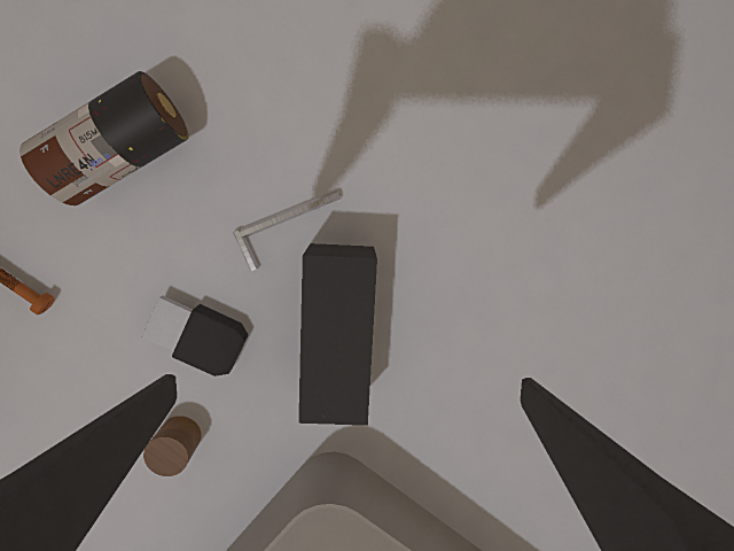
Sideways adjustment for the plug at column 196, row 335 (mm)? A rough figure will do. Digits only. Use signs: + is left.
80
How far am I from the block at column 336, row 333, measured at the fingertips (mm)? A rough figure will do. Digits only.
74
Is the gripper's aim off point column 557, row 308 by no more than 50 mm?
No
Distance between end-effector fingertips and the cylinder at column 172, row 445 (mm)? A rough figure will do. Digits only.
146
left or right to line up w/ the battery at column 104, row 140?
left
How far are the gripper fingertips from the hex key at column 276, row 220 (mm)? A rough figure will do. Digits only.
118
The bolt at column 26, row 293: lateral and vertical shift needed to align the TCP (mm)? A rough figure will do. Digits only. Count left and down as positive.
[163, -5]
